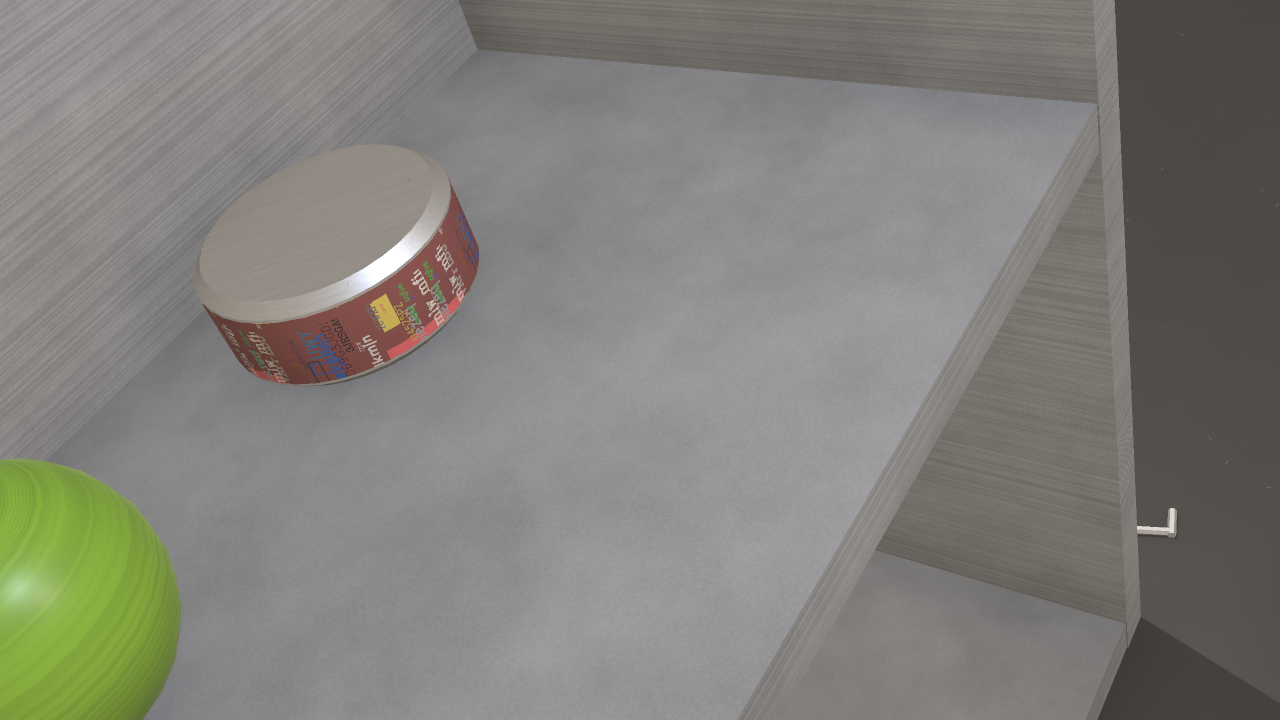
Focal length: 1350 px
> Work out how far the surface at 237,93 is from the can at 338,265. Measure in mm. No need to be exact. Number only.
100
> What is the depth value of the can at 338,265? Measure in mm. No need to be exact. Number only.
396
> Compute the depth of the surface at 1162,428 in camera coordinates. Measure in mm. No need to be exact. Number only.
682
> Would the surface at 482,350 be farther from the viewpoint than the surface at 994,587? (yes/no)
no
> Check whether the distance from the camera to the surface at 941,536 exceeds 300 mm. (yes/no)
yes
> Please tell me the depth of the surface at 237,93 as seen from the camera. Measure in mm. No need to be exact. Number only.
458
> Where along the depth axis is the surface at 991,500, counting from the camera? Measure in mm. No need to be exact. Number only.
577
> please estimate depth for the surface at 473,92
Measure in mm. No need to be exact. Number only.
525
